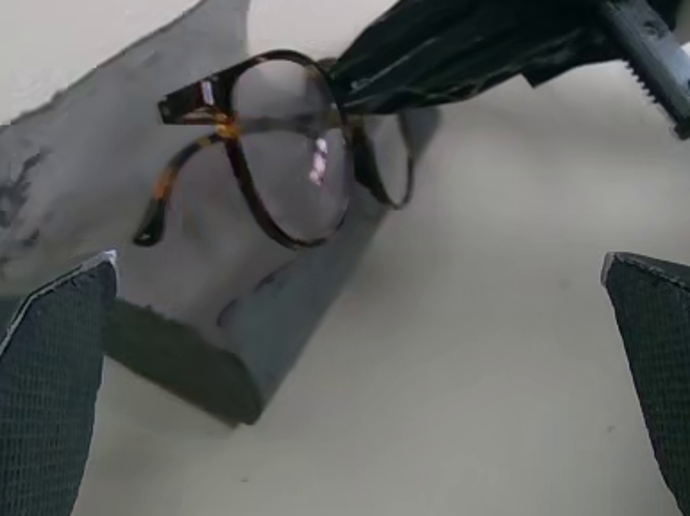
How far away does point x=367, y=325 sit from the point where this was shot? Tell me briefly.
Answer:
It's 228 mm away.
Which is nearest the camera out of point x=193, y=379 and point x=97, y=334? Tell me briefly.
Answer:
Point x=97, y=334 is in front.
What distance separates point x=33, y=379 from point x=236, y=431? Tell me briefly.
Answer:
Straight line: 125 mm.
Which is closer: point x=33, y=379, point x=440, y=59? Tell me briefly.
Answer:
The nearer one is point x=33, y=379.
